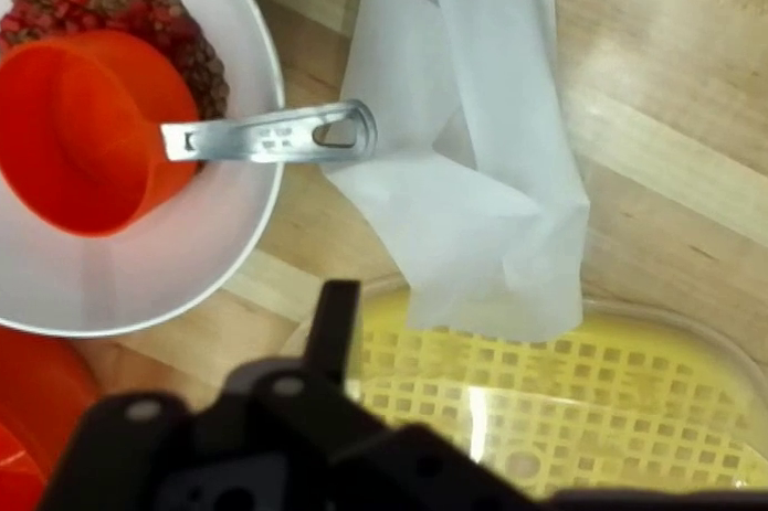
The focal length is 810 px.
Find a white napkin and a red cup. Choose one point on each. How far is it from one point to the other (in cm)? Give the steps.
White napkin: pixel (465, 192), depth ~ 33.0 cm
Red cup: pixel (87, 89), depth ~ 32.1 cm
Gap in the image plane ~ 15.5 cm
Depth gap = 33.0 - 32.1 = 0.9 cm
Distance = sqrt(gap in the image plane**2 + depth gap**2) = sqrt(15.5**2 + 0.9**2) = 15.5 cm
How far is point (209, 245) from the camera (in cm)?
30.5
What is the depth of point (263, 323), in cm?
38.1
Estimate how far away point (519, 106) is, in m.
0.32
